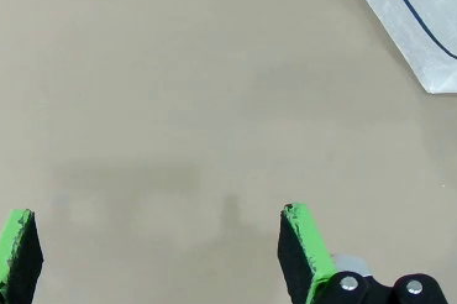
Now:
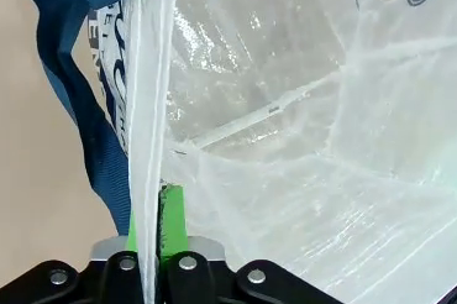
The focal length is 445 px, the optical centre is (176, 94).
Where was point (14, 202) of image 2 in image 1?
[136, 200]
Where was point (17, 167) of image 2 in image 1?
[144, 147]
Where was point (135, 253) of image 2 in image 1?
on the gripper
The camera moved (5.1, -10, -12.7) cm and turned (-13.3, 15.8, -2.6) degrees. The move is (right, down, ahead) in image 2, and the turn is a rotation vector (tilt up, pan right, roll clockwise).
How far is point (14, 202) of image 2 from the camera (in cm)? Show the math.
Match in image 1: (136, 200)
Lens distortion: too large to triangulate
Estimated depth ≈ 39.1 cm
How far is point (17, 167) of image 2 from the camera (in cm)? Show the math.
Match in image 1: (144, 147)
Lens distortion: too large to triangulate
Estimated depth ≈ 38.8 cm
